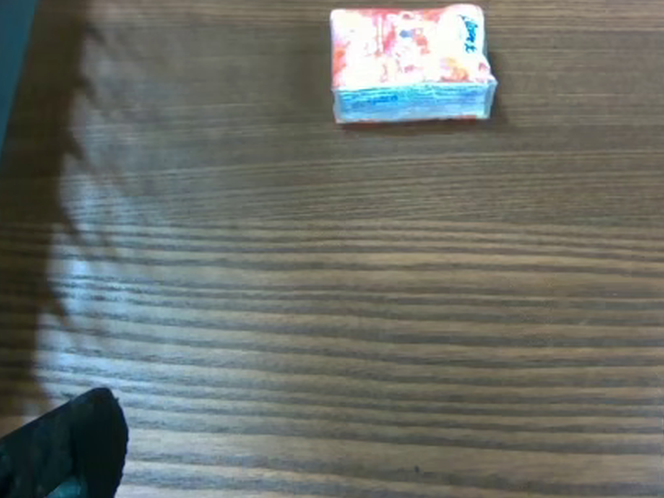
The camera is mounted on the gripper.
aim check on the colourful snack packet at (x=409, y=59), tolerance 0.05 meters
Write 1 for yes and 0 for no.
=> 1
How far ahead, along the approach direction, is the colourful snack packet at (x=409, y=59) from the gripper fingers (m)? Number only.
=> 0.176
